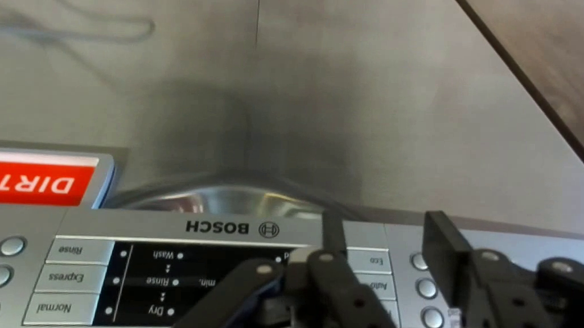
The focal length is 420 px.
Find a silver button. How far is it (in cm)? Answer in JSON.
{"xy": [55, 308], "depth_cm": 19.5}
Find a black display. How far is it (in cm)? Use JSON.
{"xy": [164, 274], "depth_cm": 21.4}
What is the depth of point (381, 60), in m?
0.440
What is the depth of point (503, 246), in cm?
26.4
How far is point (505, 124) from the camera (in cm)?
38.3
